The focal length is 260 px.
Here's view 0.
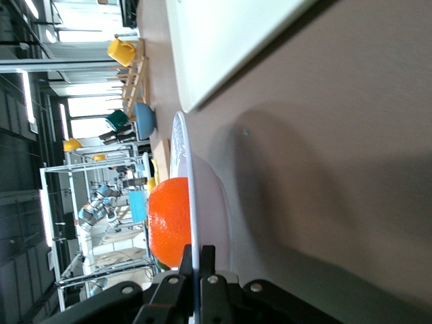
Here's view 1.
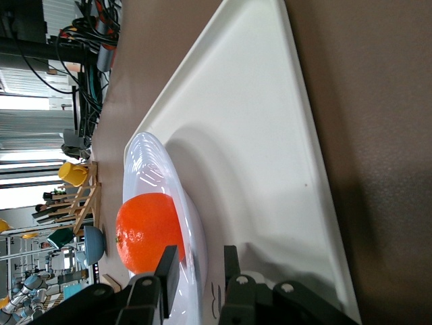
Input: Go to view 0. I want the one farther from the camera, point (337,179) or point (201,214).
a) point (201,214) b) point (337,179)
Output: a)
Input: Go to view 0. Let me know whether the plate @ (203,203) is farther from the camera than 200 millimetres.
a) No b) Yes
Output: a)
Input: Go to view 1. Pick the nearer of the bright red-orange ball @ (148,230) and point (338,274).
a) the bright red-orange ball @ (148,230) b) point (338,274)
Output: b)
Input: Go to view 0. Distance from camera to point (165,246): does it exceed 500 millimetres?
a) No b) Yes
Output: a)
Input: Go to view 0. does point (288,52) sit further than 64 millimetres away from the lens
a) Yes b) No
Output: a)
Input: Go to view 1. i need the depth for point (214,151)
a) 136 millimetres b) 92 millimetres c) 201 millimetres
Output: c)
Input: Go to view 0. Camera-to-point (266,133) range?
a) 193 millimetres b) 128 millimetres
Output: a)
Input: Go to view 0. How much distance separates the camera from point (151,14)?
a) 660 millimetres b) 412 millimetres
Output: a)
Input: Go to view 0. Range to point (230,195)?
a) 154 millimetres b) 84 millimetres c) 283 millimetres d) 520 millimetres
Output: c)
